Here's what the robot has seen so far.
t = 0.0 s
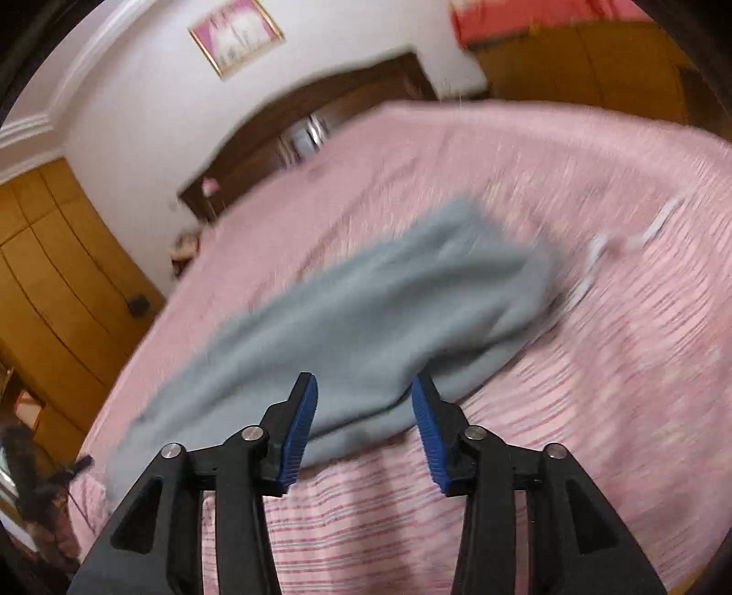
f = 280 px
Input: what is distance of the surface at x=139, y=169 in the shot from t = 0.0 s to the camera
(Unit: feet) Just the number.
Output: 5.3
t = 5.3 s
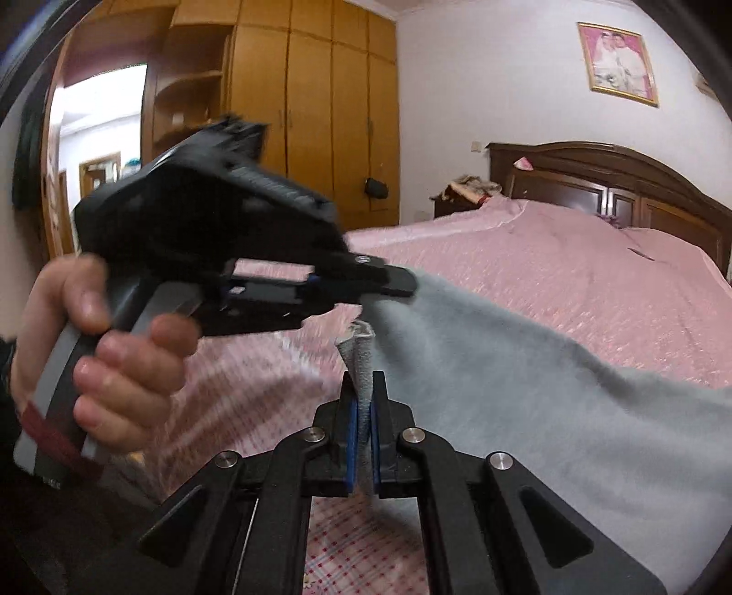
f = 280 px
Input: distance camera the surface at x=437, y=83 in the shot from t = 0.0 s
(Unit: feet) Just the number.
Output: 5.5
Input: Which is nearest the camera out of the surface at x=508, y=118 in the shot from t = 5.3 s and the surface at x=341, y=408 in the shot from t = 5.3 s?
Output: surface at x=341, y=408 in the shot from t = 5.3 s
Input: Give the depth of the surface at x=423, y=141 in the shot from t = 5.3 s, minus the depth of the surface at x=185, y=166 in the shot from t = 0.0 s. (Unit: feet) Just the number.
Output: 1.4
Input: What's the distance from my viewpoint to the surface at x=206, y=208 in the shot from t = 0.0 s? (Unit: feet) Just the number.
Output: 6.2
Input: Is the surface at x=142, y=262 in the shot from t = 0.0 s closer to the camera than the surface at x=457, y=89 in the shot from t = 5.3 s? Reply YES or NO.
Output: NO
